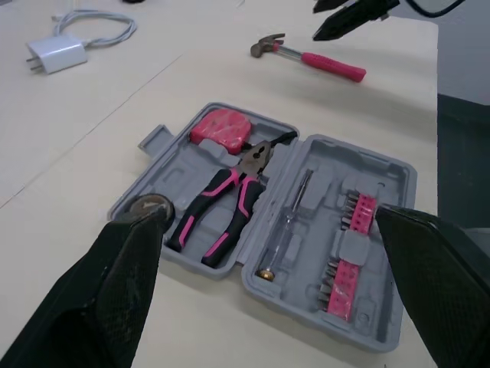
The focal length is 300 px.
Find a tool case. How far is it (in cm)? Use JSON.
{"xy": [182, 166], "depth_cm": 30.9}
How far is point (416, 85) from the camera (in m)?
0.455
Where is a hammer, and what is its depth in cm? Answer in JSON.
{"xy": [269, 44], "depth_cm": 49.0}
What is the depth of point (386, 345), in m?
0.204
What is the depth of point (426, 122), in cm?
39.7
